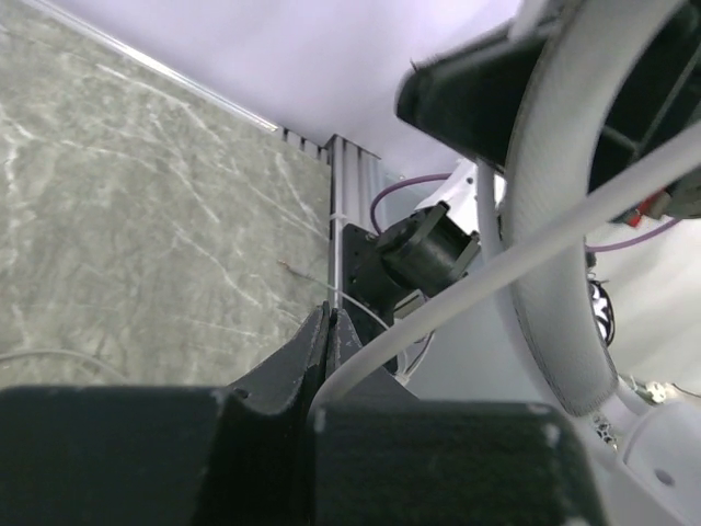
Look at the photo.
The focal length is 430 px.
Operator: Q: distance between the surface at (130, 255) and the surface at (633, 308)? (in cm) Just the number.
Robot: 123.2
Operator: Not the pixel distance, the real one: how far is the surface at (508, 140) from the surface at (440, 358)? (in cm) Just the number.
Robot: 45.7
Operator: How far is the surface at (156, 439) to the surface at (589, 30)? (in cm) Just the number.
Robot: 10.9
